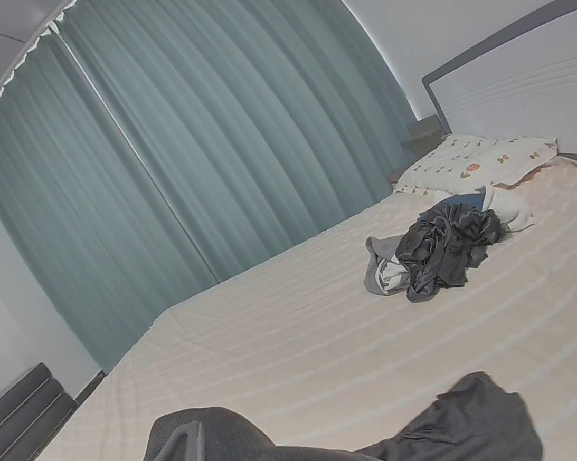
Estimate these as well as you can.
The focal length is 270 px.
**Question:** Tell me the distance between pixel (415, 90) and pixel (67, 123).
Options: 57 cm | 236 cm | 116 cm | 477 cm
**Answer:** 236 cm

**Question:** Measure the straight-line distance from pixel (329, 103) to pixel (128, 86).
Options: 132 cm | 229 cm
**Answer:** 132 cm

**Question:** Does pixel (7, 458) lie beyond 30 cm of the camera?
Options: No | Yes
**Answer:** Yes

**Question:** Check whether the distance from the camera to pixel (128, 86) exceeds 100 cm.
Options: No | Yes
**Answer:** Yes

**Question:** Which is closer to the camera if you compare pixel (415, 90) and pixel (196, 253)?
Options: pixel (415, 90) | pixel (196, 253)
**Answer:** pixel (415, 90)

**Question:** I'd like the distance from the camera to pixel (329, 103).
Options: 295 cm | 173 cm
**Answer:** 173 cm

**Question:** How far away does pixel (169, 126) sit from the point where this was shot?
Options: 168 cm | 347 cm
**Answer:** 168 cm

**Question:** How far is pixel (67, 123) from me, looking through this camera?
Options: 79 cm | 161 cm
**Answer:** 161 cm

